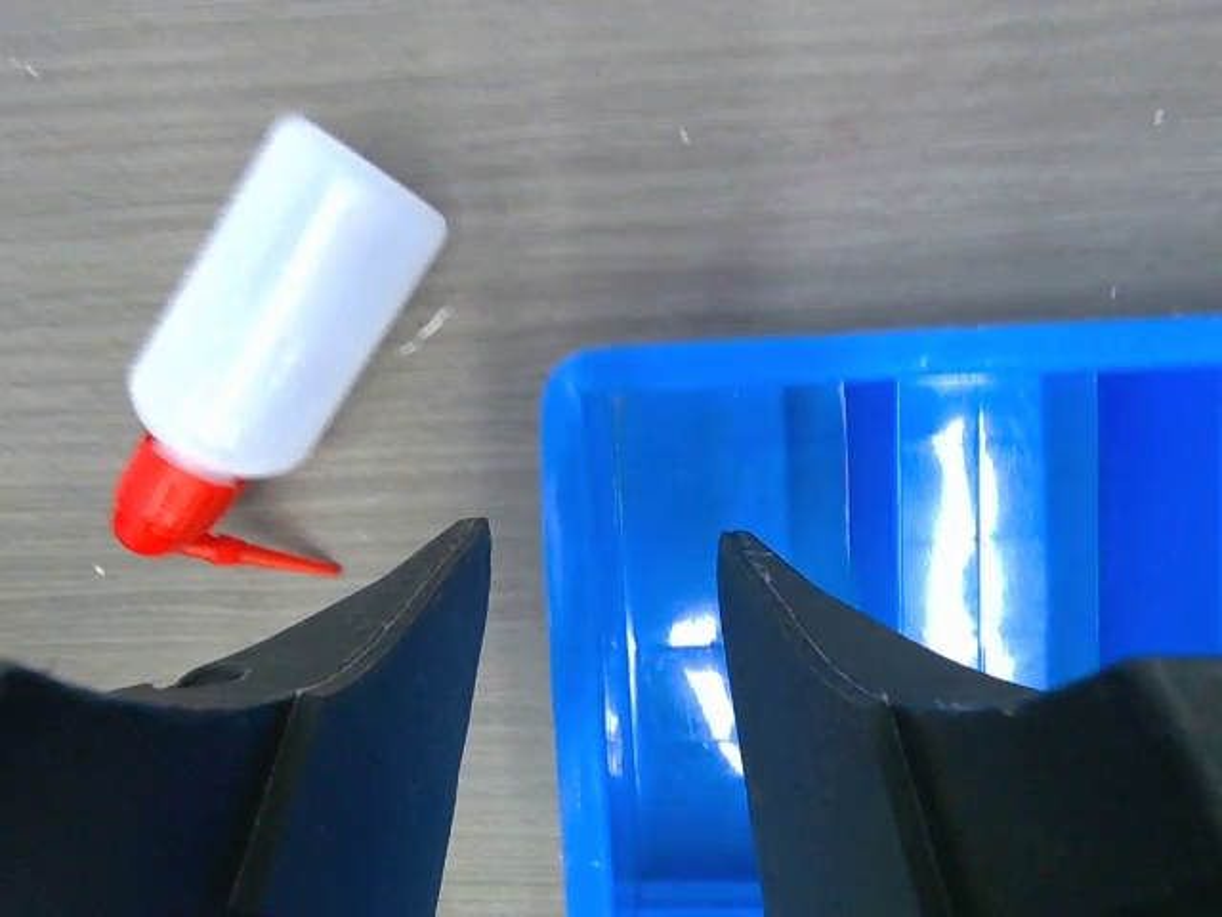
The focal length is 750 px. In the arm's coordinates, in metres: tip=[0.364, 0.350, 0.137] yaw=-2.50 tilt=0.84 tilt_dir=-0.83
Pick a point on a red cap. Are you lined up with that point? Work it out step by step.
Red cap: pixel (167, 507)
Spot straight below the gripper: (643, 497)
Gap right in the picture ~ -0.150 m
Gap up in the picture ~ -0.002 m
Picture right, in the arm's axes = (cos(yaw), sin(yaw)) = (cos(-2.50), sin(-2.50)) = (-0.801, -0.598)
Picture up, in the arm's axes = (-sin(yaw), cos(yaw)) = (0.598, -0.801)
Move = gap right * picture right + gap up * picture up = -0.150 * (-0.801, -0.598) + (-0.002) * (0.598, -0.801) = (0.119, 0.091) m
Target = tip + move = (0.364, 0.350) + (0.119, 0.091) = (0.483, 0.441) m
Length of the move = sqrt(0.119**2 + 0.091**2) = 0.150 m
Lined up (within 0.02 m)? 0.150 >= 0.02, so no
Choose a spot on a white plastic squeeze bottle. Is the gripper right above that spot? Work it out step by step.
White plastic squeeze bottle: pixel (312, 262)
Spot straight below the gripper: (643, 497)
Gap right in the picture ~ -0.093 m
Gap up in the picture ~ 0.072 m
Picture right, in the arm's axes = (cos(yaw), sin(yaw)) = (cos(-2.50), sin(-2.50)) = (-0.801, -0.598)
Picture up, in the arm's axes = (-sin(yaw), cos(yaw)) = (0.598, -0.801)
Move = gap right * picture right + gap up * picture up = -0.093 * (-0.801, -0.598) + 0.072 * (0.598, -0.801) = (0.118, -0.002) m
Target = tip + move = (0.364, 0.350) + (0.118, -0.002) = (0.482, 0.348) m
Length of the move = sqrt(0.118**2 + (-0.002)**2) = 0.118 m
Lined up (within 0.02 m)? 0.118 >= 0.02, so no
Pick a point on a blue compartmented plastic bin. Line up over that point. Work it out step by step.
Blue compartmented plastic bin: pixel (1003, 491)
Spot straight below the gripper: (643, 497)
Gap right in the picture ~ 0.122 m
Gap up in the picture ~ 0.003 m
Picture right, in the arm's axes = (cos(yaw), sin(yaw)) = (cos(-2.50), sin(-2.50)) = (-0.801, -0.598)
Picture up, in the arm's axes = (-sin(yaw), cos(yaw)) = (0.598, -0.801)
Move = gap right * picture right + gap up * picture up = 0.122 * (-0.801, -0.598) + 0.003 * (0.598, -0.801) = (-0.096, -0.075) m
Target = tip + move = (0.364, 0.350) + (-0.096, -0.075) = (0.268, 0.275) m
Length of the move = sqrt((-0.096)**2 + (-0.075)**2) = 0.122 m
Lined up before the move (within 0.02 m)? 0.122 >= 0.02, so no
